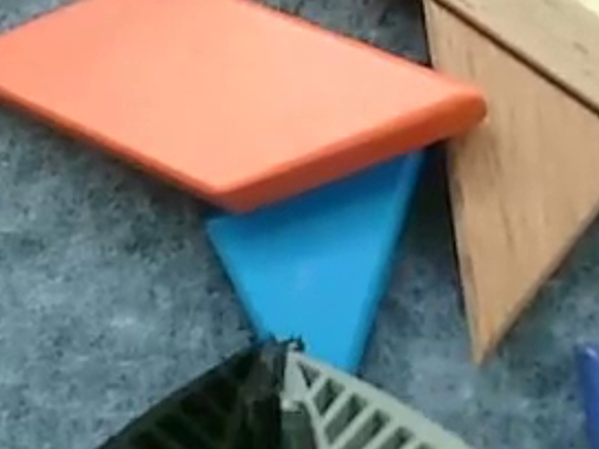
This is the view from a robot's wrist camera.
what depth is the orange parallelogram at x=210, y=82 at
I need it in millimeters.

122 millimeters

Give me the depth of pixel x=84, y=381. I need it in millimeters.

138 millimeters

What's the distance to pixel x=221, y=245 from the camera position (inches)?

5.1 inches

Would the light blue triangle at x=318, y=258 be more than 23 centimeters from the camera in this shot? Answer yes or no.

no

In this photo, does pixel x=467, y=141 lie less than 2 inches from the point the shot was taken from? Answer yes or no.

no

